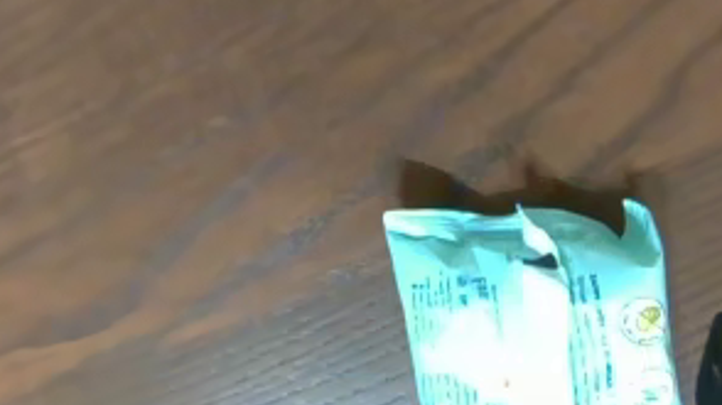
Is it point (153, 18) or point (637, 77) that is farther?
point (153, 18)

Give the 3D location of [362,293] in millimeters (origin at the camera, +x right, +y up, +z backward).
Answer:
(0, -29, -264)

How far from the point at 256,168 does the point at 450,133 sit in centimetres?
6.5

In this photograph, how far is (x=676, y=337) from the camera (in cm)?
25.0

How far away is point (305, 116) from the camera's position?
0.26m

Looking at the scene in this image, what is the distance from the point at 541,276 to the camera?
0.23 meters

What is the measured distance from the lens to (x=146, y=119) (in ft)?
0.89

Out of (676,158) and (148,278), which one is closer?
(676,158)

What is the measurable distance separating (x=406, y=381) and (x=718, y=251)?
10.1cm

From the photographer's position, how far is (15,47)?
0.28 meters

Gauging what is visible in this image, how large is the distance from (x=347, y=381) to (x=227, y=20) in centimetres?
12.6

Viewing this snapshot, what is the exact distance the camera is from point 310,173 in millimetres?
264

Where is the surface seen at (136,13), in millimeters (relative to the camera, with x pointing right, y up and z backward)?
(-79, 66, -269)

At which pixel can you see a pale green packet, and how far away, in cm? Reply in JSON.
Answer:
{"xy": [546, 366], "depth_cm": 23.1}

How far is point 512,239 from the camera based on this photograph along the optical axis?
0.24 metres

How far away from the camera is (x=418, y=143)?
10.11 inches

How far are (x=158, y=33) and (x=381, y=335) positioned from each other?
4.98 inches
